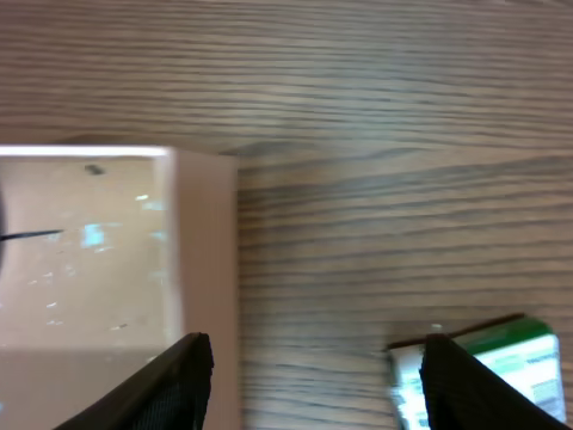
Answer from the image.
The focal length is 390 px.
the spot at pixel (343, 172) depth from viewpoint - 215 millimetres
viewer distance to the spot at pixel (325, 141) - 214 millimetres
the spot at pixel (18, 31) depth - 219 millimetres
measured distance the spot at pixel (325, 141) to the spot at pixel (108, 104) - 122 millimetres
measured depth of the spot at pixel (279, 225) - 221 millimetres
